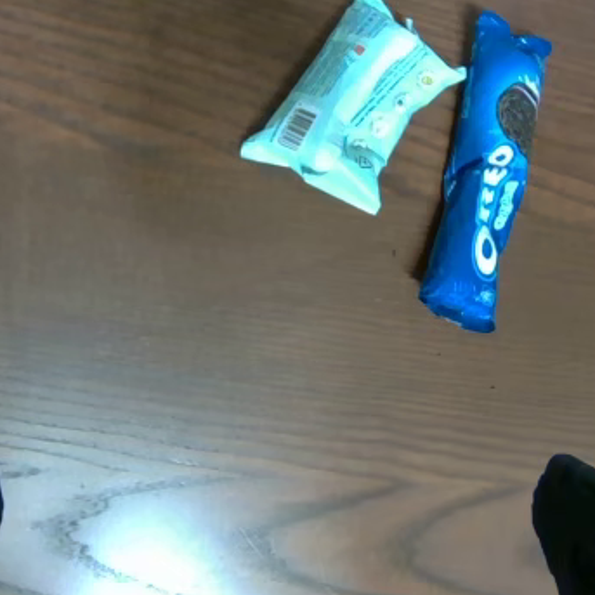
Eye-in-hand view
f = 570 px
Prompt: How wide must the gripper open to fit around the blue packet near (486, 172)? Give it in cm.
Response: 4.4

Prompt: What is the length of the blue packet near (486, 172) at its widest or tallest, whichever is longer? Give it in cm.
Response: 17.8

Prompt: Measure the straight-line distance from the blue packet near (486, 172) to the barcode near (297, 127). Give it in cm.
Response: 11.8

